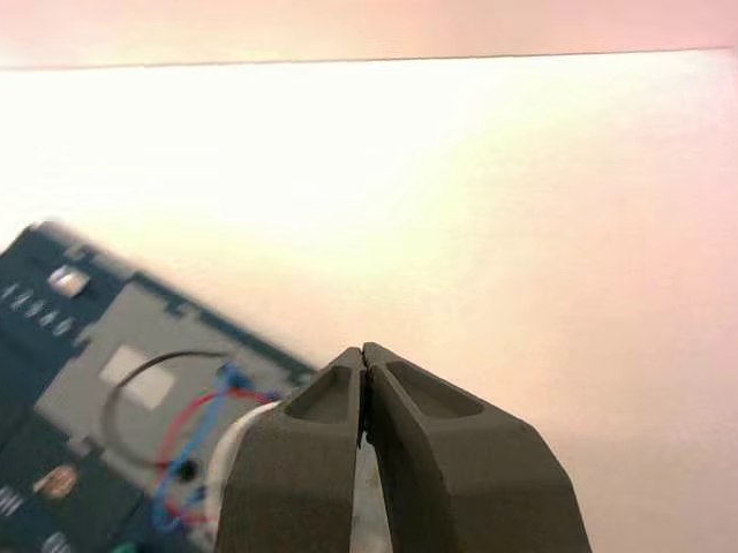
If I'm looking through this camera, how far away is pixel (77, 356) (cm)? about 30.8 cm
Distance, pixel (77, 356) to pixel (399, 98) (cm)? about 35.6 cm
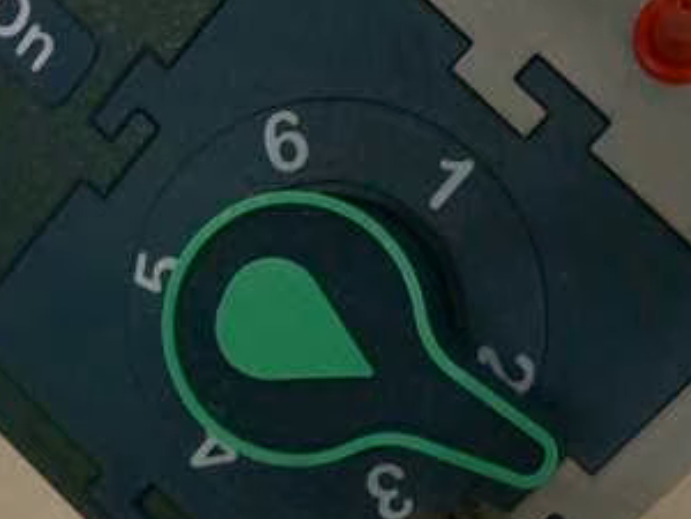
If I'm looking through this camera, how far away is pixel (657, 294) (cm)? about 15.2 cm
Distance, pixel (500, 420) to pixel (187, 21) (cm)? about 8.5 cm
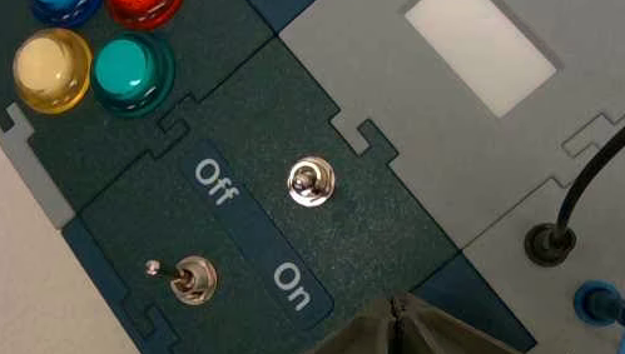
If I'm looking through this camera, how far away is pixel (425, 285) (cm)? about 16.6 cm
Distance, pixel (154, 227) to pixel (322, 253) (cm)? about 6.2 cm
